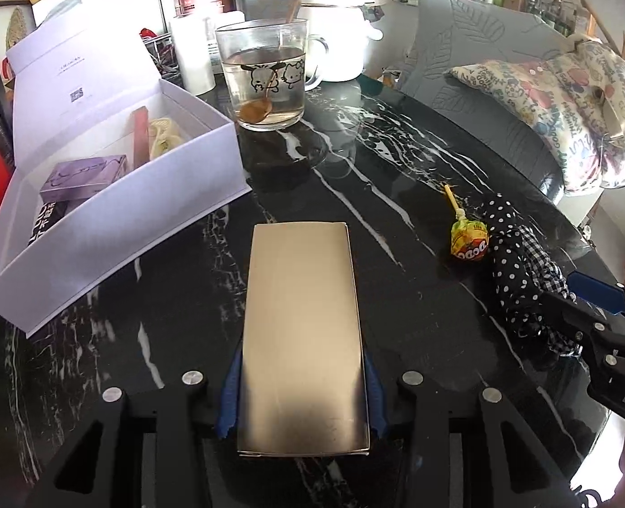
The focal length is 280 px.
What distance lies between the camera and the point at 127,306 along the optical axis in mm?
143

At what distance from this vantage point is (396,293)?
0.15 metres

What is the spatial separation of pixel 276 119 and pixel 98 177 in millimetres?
179

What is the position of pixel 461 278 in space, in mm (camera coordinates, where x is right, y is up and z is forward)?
(93, -15, 155)

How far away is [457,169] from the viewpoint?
0.22 m

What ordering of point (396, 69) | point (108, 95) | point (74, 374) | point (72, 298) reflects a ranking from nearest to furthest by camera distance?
point (74, 374), point (72, 298), point (108, 95), point (396, 69)

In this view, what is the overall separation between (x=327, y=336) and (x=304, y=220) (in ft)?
0.33

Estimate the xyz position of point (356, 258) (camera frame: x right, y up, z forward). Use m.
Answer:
(0.026, -0.003, 0.164)

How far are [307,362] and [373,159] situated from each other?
0.608ft

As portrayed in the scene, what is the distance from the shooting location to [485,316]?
13.9 centimetres

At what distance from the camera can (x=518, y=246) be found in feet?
0.44

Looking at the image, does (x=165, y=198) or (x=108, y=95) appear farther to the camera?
(x=108, y=95)

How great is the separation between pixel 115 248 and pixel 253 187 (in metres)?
0.11

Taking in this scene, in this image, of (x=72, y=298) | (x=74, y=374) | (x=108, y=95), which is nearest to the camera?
(x=74, y=374)

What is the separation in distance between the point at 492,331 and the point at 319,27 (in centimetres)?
37.3

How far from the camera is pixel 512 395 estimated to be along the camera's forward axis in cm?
10.9

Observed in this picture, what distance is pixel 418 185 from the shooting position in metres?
0.20

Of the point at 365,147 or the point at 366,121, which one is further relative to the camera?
the point at 366,121

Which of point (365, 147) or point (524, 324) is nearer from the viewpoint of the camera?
point (524, 324)

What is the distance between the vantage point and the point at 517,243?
136mm

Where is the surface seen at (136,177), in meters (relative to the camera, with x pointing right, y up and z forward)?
(-0.100, 0.044, 0.131)

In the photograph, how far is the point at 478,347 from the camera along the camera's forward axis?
0.422 feet

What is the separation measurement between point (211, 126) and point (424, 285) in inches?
7.38
